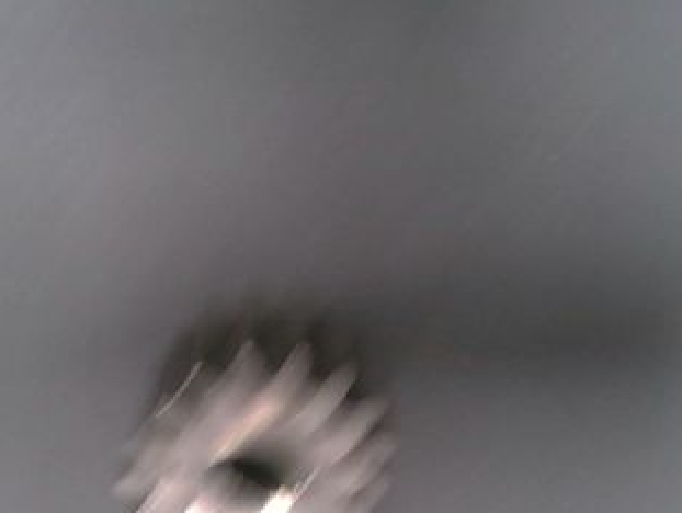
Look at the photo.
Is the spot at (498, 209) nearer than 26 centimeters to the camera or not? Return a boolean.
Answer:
True
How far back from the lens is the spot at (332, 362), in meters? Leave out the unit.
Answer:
0.161
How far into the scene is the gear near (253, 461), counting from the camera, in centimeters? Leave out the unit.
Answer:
14.4
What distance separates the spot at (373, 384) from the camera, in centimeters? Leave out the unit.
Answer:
16.4
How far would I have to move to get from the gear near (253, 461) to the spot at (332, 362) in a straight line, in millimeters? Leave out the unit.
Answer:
26
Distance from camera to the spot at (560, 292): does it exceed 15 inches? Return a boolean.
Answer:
False
